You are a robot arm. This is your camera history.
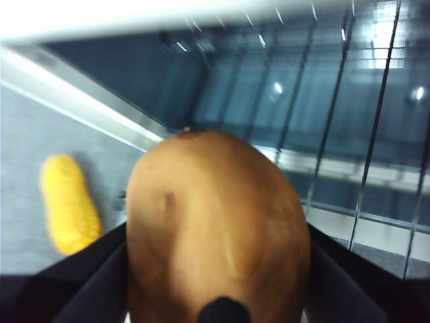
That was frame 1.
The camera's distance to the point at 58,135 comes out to 17 inches.
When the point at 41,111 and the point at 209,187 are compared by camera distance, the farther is the point at 41,111.
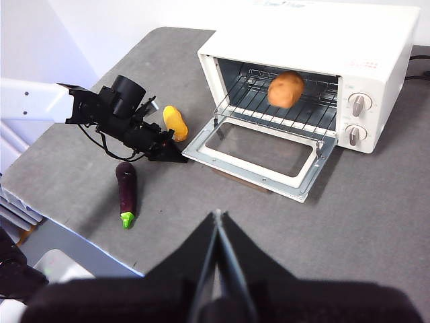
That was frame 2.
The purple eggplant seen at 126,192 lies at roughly 26 inches from the camera.
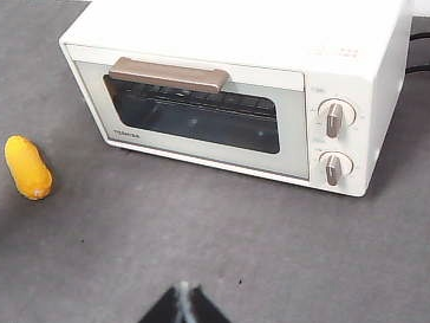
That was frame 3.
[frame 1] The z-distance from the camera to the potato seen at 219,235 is 3 inches.
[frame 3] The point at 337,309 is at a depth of 22 inches.
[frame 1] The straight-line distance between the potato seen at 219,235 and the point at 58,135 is 17 inches.
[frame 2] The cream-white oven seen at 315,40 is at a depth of 21 inches.
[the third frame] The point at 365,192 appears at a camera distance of 26 inches.
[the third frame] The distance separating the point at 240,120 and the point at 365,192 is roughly 7 inches.
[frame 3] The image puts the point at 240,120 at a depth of 24 inches.
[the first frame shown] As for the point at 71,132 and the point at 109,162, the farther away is the point at 71,132.
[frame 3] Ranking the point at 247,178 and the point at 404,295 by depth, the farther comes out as the point at 247,178.
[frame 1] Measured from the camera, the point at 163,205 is 3 inches away.
